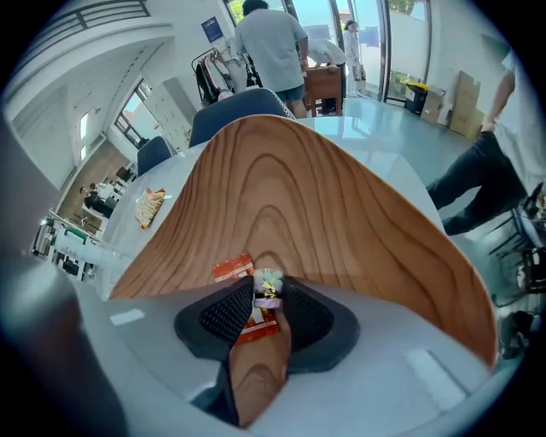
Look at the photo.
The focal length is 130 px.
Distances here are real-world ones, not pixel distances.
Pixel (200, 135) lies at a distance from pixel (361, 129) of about 0.46 m.
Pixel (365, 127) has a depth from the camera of 0.20 m.
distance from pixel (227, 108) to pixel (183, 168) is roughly 0.21 m
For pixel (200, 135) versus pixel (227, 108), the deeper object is pixel (200, 135).
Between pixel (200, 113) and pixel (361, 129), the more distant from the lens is pixel (200, 113).
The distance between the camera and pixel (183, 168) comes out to 0.31 m.
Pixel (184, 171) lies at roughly 0.30 m from the camera.
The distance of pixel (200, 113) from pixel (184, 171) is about 0.22 m.
